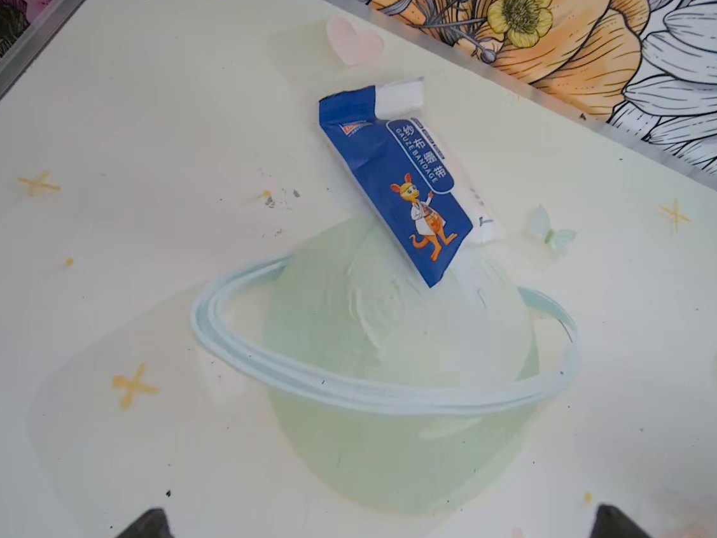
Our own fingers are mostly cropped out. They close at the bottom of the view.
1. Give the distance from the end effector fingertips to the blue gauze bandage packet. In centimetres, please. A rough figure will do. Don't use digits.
Twenty-six centimetres
